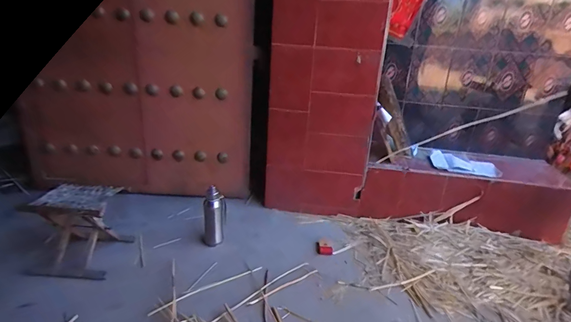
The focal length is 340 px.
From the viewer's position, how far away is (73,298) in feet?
4.14

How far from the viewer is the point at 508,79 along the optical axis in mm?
1833

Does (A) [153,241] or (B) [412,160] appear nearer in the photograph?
(A) [153,241]

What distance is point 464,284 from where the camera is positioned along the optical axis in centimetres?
140.1

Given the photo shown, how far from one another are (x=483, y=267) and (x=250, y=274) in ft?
3.34

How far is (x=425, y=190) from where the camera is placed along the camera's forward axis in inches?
68.81

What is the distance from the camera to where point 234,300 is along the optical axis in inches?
50.47

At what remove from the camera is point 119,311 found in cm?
118.6

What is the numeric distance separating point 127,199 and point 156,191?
0.895 feet

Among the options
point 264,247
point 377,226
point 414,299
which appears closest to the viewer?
point 414,299

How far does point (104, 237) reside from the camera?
1554 mm

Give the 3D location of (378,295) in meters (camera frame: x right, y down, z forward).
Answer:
(0.364, 0.525, 1.336)

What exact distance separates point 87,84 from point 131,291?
125.7cm

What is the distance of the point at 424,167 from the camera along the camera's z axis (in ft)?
5.75

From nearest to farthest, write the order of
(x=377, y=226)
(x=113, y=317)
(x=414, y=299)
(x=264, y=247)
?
(x=113, y=317), (x=414, y=299), (x=264, y=247), (x=377, y=226)

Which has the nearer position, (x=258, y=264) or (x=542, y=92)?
(x=258, y=264)

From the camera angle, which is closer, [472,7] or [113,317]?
[113,317]

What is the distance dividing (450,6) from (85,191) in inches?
77.42

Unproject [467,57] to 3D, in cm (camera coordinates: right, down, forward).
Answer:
(100.5, -57.2, 188.3)

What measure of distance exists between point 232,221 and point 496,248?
1273 millimetres

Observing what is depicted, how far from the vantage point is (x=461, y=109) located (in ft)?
6.44

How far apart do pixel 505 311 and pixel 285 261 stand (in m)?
0.85

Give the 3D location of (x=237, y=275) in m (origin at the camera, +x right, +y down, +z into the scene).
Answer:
(-0.192, 0.460, 1.368)
